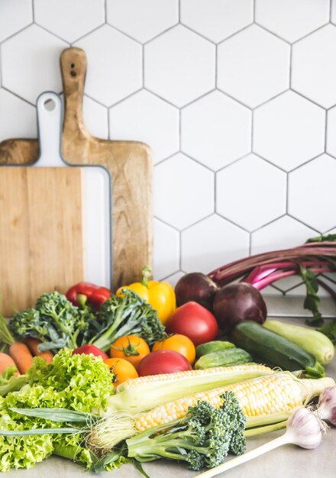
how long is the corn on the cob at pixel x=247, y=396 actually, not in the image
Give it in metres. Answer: 0.21 m.
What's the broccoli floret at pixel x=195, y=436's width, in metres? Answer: Around 0.06 m across.
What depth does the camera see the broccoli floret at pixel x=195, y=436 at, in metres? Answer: Its depth is about 0.85 m.
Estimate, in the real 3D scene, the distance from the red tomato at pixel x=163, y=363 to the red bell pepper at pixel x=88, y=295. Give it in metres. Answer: I'd say 0.23 m.
